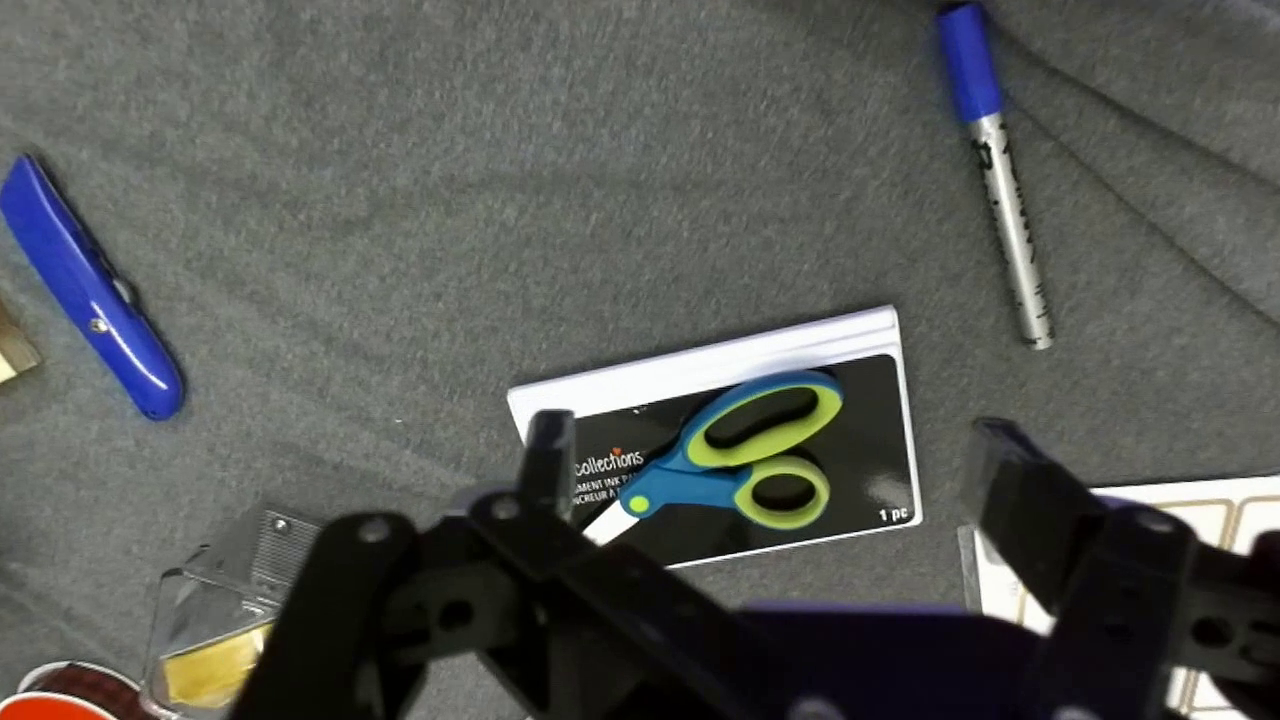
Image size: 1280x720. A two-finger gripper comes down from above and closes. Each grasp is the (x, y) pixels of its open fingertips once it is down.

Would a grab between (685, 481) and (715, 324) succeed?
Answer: No

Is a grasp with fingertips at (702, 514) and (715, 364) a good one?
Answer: Yes

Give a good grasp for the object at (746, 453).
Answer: [[738, 518], [768, 357]]

